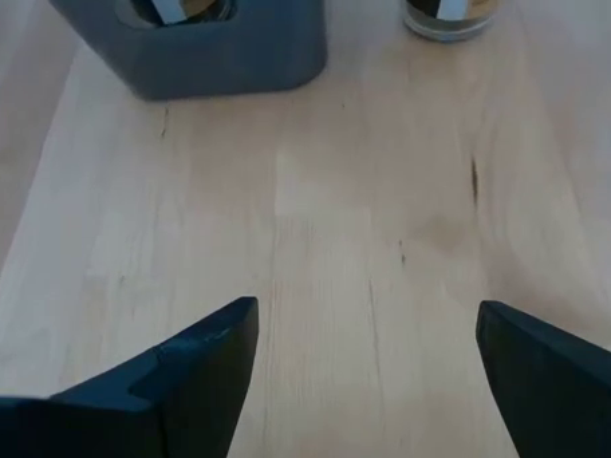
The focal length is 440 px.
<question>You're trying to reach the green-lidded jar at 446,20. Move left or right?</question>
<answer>Hmm, right.</answer>
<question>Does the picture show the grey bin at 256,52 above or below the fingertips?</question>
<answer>In the picture, the grey bin at 256,52 is above the fingertips.</answer>
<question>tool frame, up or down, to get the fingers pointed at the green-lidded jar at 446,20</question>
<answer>Shift up.</answer>
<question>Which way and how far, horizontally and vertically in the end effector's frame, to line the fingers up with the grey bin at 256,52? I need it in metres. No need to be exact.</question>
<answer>Go 0.04 m to the left and 0.07 m up.</answer>
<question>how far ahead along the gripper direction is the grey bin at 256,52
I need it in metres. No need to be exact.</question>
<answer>0.14 m forward.</answer>
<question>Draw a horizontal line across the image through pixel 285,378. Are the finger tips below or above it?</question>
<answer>The finger tips appear above pixel 285,378 in the image.</answer>
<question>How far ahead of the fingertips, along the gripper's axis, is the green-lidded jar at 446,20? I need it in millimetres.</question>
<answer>I'd say 160 mm.</answer>
